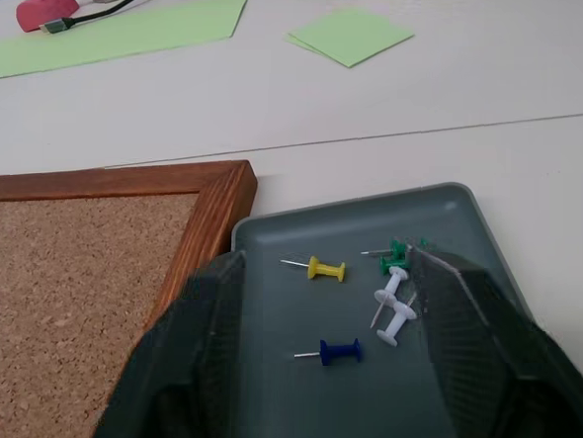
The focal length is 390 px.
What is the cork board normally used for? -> Displaying pinned notes and papers.
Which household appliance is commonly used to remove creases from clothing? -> An iron.
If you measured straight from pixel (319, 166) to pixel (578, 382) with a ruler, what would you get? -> 0.152 m
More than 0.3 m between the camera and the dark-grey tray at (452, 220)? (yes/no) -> no
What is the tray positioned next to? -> The tray is next to a wood-framed cork board.
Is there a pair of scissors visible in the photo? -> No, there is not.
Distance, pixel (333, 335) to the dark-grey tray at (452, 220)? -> 0.067 m
